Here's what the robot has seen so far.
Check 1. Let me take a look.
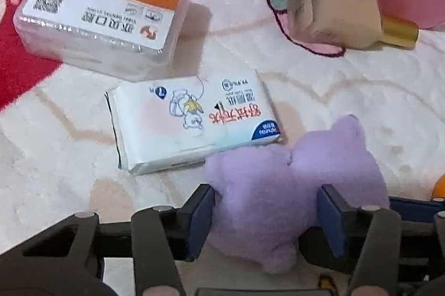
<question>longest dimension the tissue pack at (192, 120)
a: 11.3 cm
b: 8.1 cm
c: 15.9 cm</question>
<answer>b</answer>
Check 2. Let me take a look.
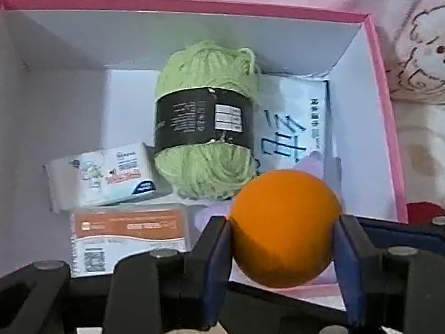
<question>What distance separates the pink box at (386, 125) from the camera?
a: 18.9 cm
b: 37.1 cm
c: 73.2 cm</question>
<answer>b</answer>
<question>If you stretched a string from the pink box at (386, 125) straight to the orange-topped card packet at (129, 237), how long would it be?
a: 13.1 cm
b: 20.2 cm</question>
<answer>b</answer>
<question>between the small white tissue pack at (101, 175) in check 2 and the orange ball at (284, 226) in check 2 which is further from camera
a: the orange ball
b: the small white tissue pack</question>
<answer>b</answer>
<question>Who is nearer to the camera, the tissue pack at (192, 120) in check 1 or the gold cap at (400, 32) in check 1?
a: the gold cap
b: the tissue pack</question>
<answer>b</answer>
